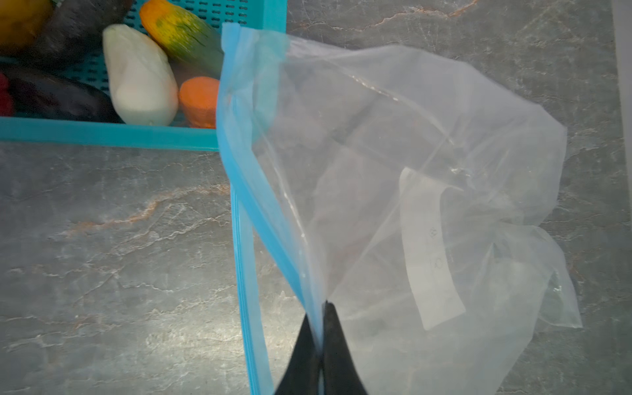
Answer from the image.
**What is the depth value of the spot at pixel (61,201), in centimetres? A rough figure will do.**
22 cm

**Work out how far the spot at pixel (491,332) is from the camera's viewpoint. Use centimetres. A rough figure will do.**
25 cm

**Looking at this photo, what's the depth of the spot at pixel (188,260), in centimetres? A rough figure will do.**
23 cm

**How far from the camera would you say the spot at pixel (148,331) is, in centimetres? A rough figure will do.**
22 cm

